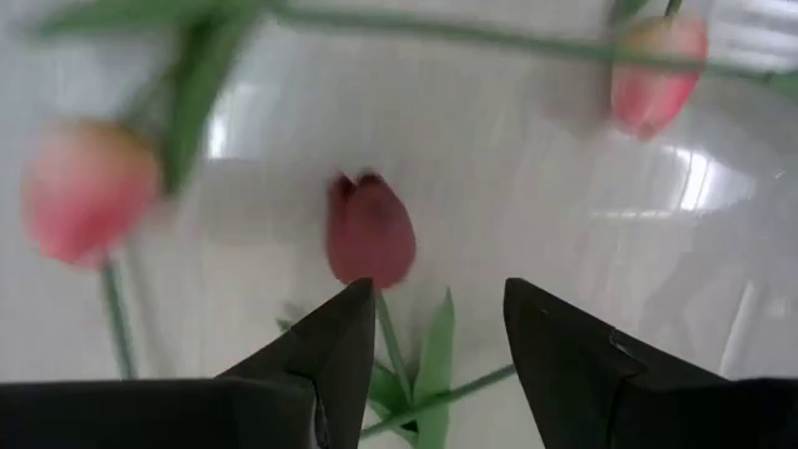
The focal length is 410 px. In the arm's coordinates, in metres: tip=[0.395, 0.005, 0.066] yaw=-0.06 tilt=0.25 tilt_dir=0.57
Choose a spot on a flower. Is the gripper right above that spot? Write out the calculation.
Flower: at (369, 226)
Going straight down, the gripper lands at: (399, 247)
Gap right in the picture ≈ -0.013 m
Gap up in the picture ≈ 0.010 m
Picture right, in the arm's axes = (cos(yaw), sin(yaw)) = (cos(-0.06), sin(-0.06)) = (0.998, -0.060)
Picture up, in the arm's axes = (-sin(yaw), cos(yaw)) = (0.060, 0.998)
Move = gap right · picture right + gap up · picture up = -0.013 · (0.998, -0.060) + 0.010 · (0.060, 0.998) = (-0.012, 0.011) m
Target = tip + move = (0.395, 0.005) + (-0.012, 0.011) = (0.383, 0.016) m
Distance to move = √((-0.012)² + 0.011²) = 0.016 m
Lined up (within 0.02 m)? 0.016 < 0.02, so yes
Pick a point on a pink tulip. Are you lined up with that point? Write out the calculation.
Pink tulip: at (90, 185)
Going straight down, the gripper lands at: (399, 247)
Gap right in the picture ≈ -0.096 m
Gap up in the picture ≈ 0.030 m
Picture right, in the arm's axes = (cos(yaw), sin(yaw)) = (cos(-0.06), sin(-0.06)) = (0.998, -0.060)
Picture up, in the arm's axes = (-sin(yaw), cos(yaw)) = (0.060, 0.998)
Move = gap right · picture right + gap up · picture up = -0.096 · (0.998, -0.060) + 0.030 · (0.060, 0.998) = (-0.094, 0.036) m
Target = tip + move = (0.395, 0.005) + (-0.094, 0.036) = (0.301, 0.041) m
Distance to move = √((-0.094)² + 0.036²) = 0.101 m
Lined up (within 0.02 m)? 0.101 ≥ 0.02, so no
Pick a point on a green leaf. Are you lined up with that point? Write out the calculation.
Green leaf: at (433, 379)
Going straight down, the gripper lands at: (399, 247)
Gap right in the picture ≈ 0.018 m
Gap up in the picture ≈ -0.070 m
Picture right, in the arm's axes = (cos(yaw), sin(yaw)) = (cos(-0.06), sin(-0.06)) = (0.998, -0.060)
Picture up, in the arm's axes = (-sin(yaw), cos(yaw)) = (0.060, 0.998)
Move = gap right · picture right + gap up · picture up = 0.018 · (0.998, -0.060) + (-0.070) · (0.060, 0.998) = (0.014, -0.071) m
Target = tip + move = (0.395, 0.005) + (0.014, -0.071) = (0.409, -0.066) m
Distance to move = √(0.014² + (-0.071)²) = 0.072 m
Lined up (within 0.02 m)? 0.072 ≥ 0.02, so no
